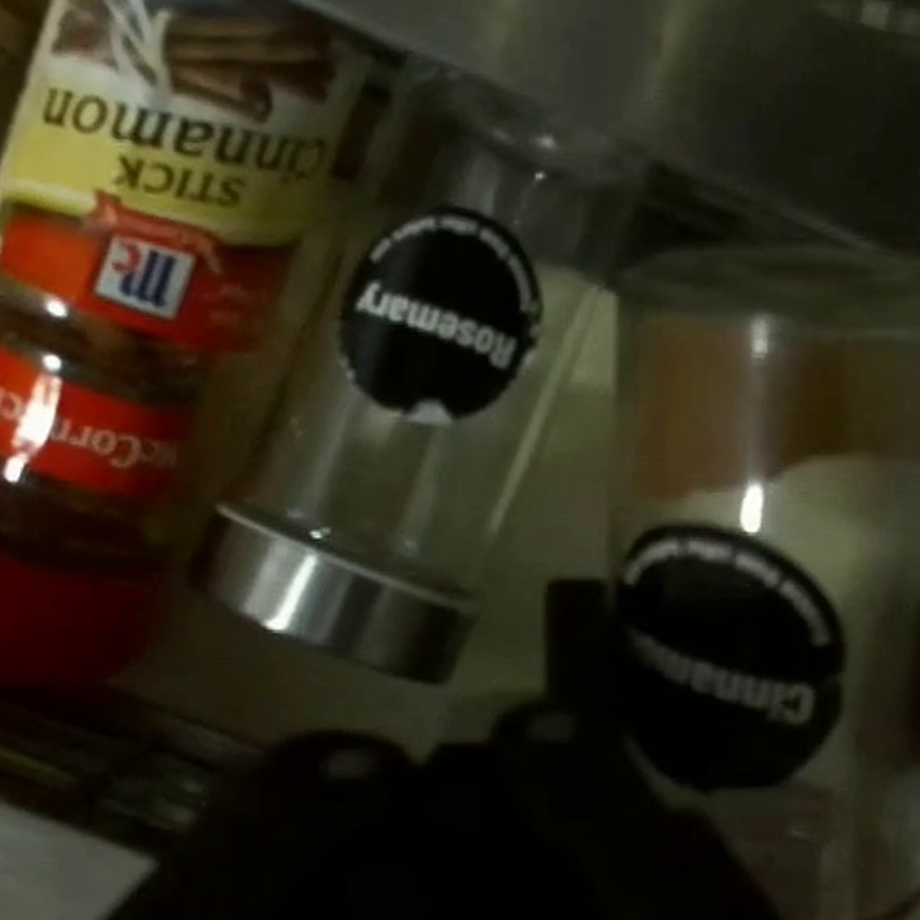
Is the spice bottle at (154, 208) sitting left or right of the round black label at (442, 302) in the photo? left
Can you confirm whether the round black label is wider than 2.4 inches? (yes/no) no
